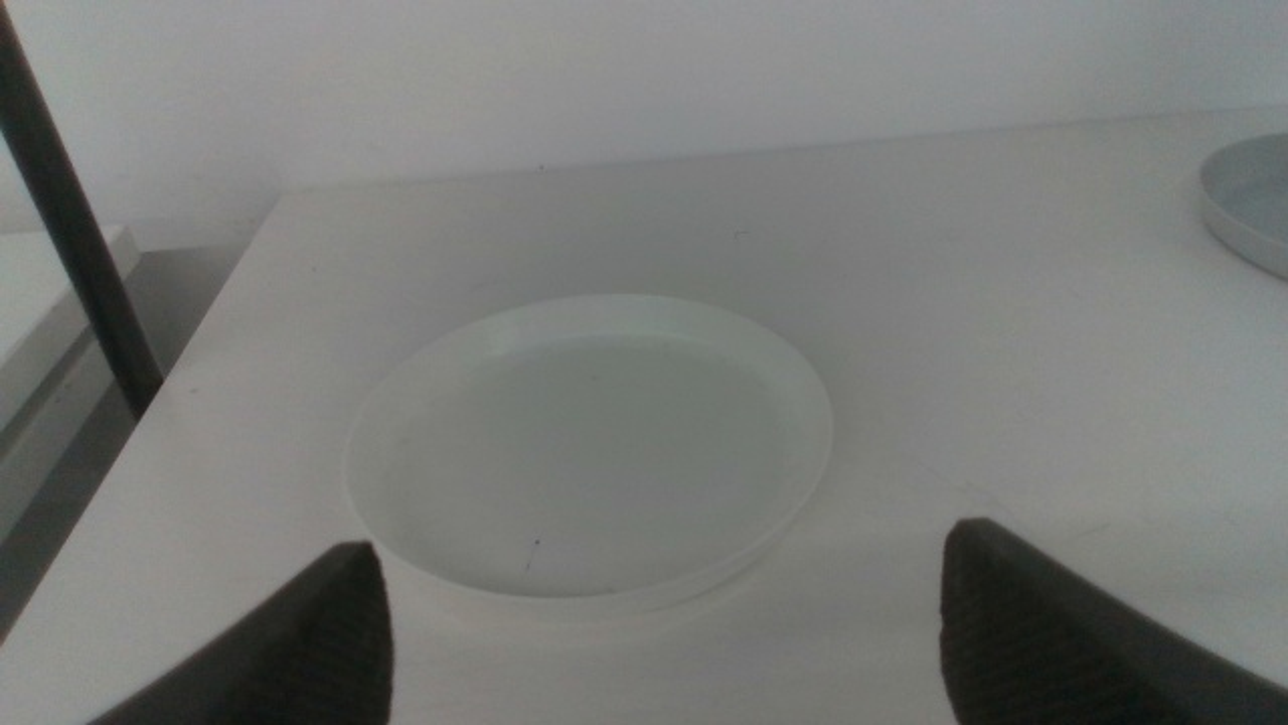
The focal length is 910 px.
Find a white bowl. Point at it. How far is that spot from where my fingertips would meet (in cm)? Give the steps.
Where the fingertips would meet: at (682, 586), depth ≈ 11.9 cm
White bowl: at (588, 444), depth ≈ 36.8 cm
Ahead = object depth − fingertip depth = 36.8 − 11.9 = 24.9 cm
Right of the fingertips ≈ -3.0 cm
Down from the fingertips ≈ 0.3 cm
Total distance = √(ahead² + right² + down²) = √(24.9² + (-3.0)² + 0.3²) = 25.1 cm
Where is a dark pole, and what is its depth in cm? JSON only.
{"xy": [79, 210], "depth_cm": 38.6}
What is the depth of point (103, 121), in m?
0.59
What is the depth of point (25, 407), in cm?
46.9
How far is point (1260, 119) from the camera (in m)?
0.61
